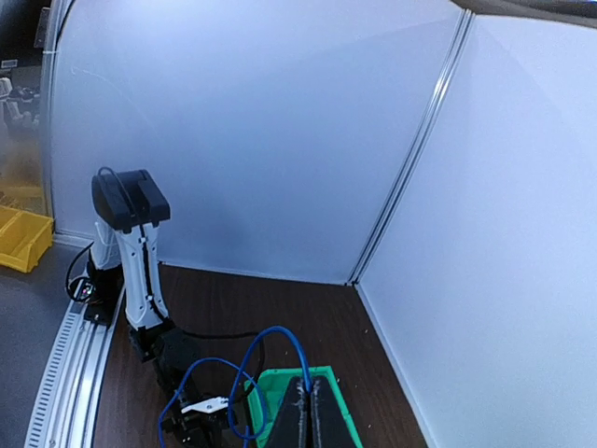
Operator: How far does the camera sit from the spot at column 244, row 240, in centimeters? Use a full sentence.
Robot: The camera depth at the spot at column 244, row 240 is 92.4 centimetres.
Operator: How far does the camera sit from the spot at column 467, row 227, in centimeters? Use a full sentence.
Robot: The camera depth at the spot at column 467, row 227 is 66.9 centimetres.
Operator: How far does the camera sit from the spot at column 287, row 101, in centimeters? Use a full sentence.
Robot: The camera depth at the spot at column 287, row 101 is 73.9 centimetres.
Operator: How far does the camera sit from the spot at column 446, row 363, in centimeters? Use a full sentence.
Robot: The camera depth at the spot at column 446, row 363 is 64.4 centimetres.
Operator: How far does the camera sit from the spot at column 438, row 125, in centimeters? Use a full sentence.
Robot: The camera depth at the spot at column 438, row 125 is 80.7 centimetres.
